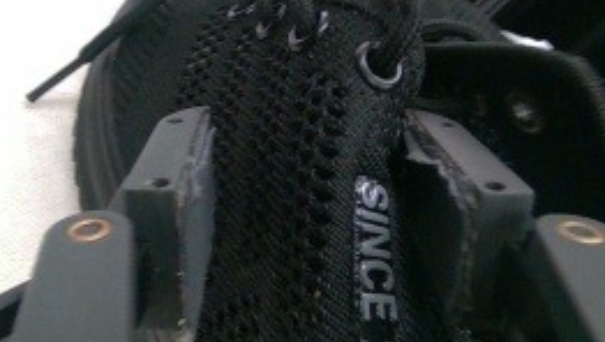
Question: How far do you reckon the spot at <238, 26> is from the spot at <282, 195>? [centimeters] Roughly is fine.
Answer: 5

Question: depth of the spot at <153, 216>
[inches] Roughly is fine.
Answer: 3

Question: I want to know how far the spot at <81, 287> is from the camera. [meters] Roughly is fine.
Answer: 0.06

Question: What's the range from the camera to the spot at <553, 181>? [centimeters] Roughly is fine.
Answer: 10

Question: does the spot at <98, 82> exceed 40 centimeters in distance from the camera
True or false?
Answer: False

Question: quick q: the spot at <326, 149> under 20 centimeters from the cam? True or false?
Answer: True

